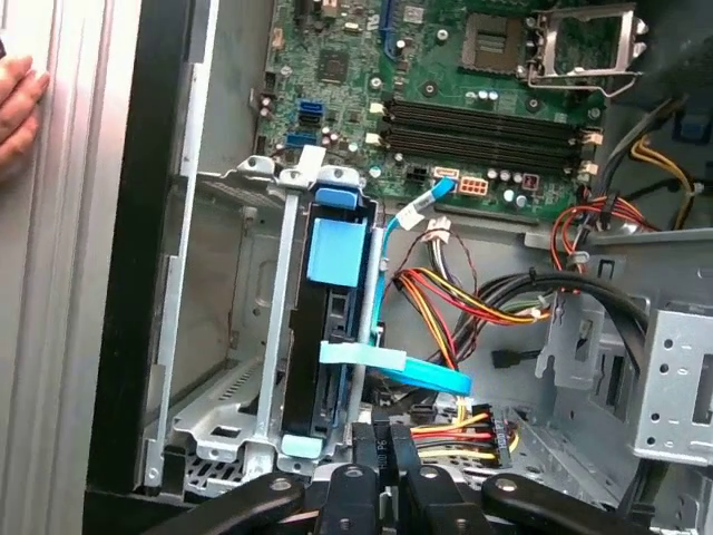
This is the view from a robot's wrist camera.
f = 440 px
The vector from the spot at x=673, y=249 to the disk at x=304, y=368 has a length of 7.5 inches.
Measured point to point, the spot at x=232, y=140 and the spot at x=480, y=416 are 8.7 inches apart.
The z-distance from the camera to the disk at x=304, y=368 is 7.5 inches.
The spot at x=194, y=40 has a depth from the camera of 6.6 inches.
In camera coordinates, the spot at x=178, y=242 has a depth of 6.9 inches.
